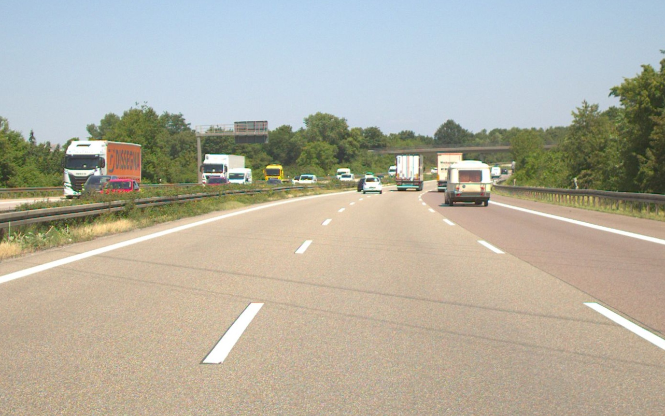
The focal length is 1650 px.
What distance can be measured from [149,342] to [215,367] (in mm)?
2001

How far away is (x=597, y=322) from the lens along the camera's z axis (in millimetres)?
16373

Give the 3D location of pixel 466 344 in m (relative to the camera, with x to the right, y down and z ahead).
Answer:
(1.16, 1.18, 14.39)

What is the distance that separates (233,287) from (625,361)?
28.9 ft

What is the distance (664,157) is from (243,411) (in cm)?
7102

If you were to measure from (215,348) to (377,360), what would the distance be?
1.59m

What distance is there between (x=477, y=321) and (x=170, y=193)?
43.3m

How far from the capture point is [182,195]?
62326mm

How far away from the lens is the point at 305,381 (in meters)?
11.8

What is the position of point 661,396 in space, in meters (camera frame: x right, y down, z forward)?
(2.21, 1.26, 11.11)

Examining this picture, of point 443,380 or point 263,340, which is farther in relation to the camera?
point 263,340

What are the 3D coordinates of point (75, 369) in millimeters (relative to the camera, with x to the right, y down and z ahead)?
(-1935, 1208, 12460)

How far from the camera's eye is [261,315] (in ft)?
55.8

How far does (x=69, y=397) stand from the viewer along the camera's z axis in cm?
1092

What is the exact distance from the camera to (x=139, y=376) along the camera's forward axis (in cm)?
1207

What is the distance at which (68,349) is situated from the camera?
1389cm

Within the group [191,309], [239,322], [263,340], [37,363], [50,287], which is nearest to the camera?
[37,363]

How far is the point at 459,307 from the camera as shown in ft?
59.7

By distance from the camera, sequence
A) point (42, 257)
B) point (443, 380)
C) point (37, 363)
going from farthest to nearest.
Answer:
point (42, 257), point (37, 363), point (443, 380)

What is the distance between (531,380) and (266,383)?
191 cm

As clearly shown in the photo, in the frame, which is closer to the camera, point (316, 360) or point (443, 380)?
point (443, 380)

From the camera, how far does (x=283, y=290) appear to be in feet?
66.8

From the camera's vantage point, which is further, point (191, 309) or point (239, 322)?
point (191, 309)
